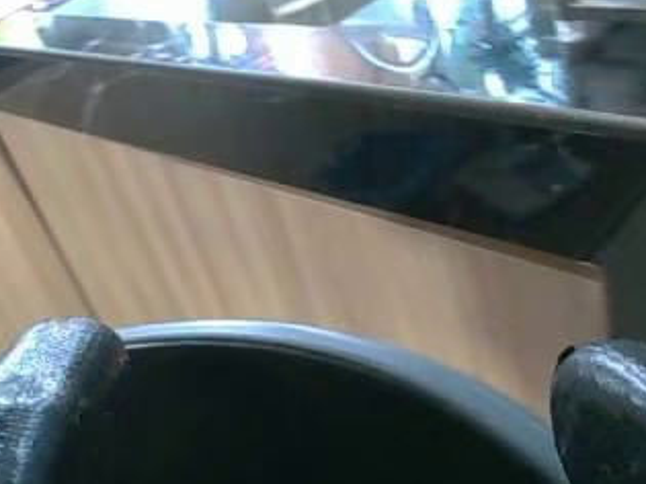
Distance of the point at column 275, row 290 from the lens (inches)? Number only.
33.4

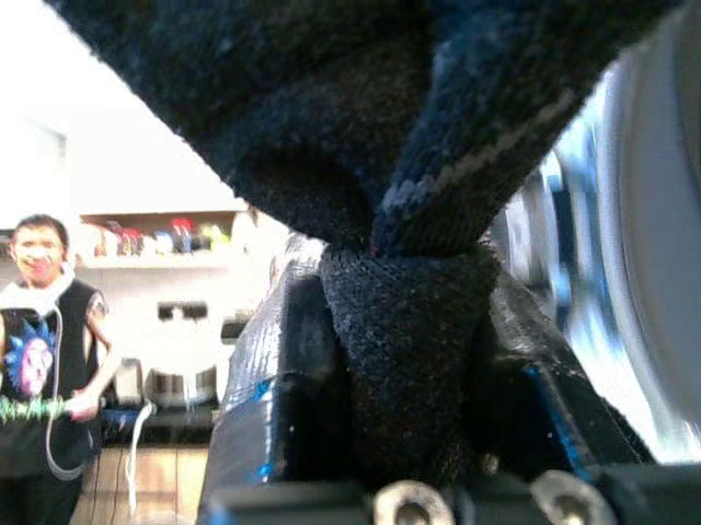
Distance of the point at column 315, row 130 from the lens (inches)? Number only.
2.1

